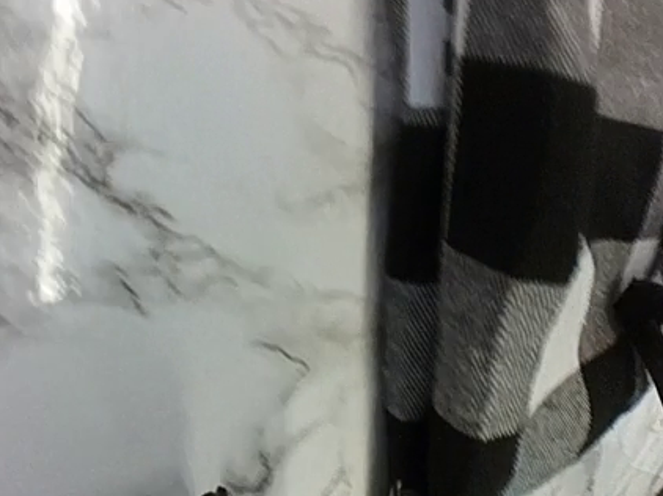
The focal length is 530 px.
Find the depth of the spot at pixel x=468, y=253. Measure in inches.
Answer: Depth: 4.1 inches.
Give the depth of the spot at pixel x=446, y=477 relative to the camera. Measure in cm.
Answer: Approximately 11.8 centimeters.
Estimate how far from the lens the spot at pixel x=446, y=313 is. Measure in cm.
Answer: Maybe 11.1 centimeters.
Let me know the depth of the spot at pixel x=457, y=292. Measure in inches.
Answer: The camera is 4.2 inches from the spot at pixel x=457, y=292.
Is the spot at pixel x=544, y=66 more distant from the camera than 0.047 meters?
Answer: Yes
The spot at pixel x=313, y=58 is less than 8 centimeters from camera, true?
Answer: No
